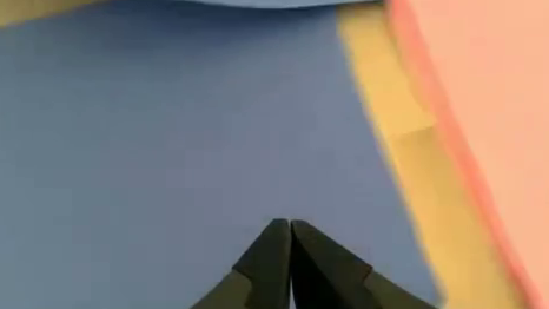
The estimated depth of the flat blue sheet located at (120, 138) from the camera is 216 mm.
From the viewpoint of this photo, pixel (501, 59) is 240 mm away.
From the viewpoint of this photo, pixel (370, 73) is 235 mm away.
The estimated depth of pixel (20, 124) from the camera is 214 mm.
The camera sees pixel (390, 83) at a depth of 234 mm.
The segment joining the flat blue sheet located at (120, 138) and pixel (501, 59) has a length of 231 mm.
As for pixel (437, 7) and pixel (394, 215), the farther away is pixel (437, 7).
